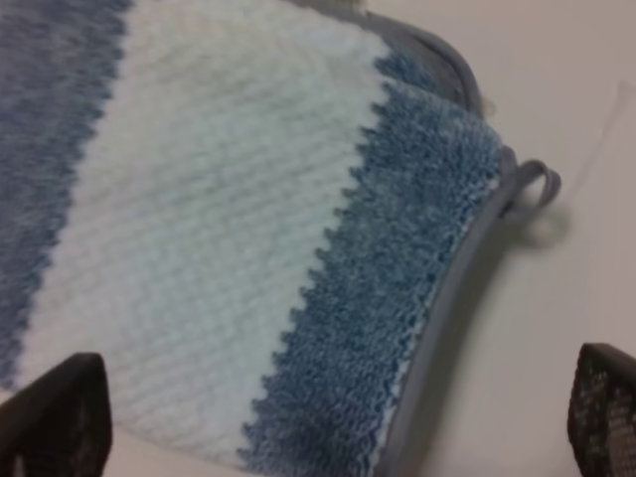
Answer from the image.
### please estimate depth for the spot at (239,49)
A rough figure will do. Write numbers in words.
Twenty-two centimetres.

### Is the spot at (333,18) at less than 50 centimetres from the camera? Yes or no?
Yes.

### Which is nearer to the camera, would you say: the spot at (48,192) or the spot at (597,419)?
The spot at (597,419).

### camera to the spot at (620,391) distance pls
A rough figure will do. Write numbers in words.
Ten centimetres.

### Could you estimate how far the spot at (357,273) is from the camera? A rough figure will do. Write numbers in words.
Twenty-two centimetres.

